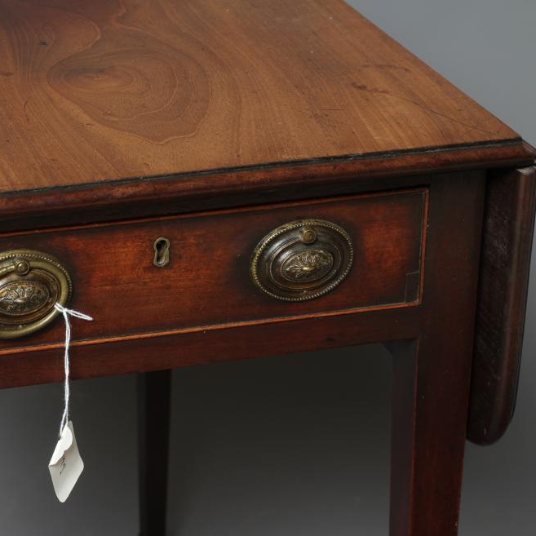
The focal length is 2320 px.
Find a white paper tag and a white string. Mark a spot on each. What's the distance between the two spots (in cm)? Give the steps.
White paper tag: pixel (65, 463), depth ≈ 169.6 cm
White string: pixel (66, 357), depth ≈ 165.3 cm
Gap in the image plane ≈ 7.9 cm
Depth gap = 169.6 − 165.3 = 4.3 cm
Straight-line distance = √(gap in the image plane² + depth gap²) = √(7.9² + 4.3²) = 9.0 cm
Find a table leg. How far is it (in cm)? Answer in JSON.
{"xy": [437, 376], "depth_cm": 173.6}
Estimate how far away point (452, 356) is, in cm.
173.4
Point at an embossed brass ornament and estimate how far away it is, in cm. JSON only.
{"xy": [15, 293], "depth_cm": 161.6}
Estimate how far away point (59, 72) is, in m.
1.828
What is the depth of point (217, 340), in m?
1.687
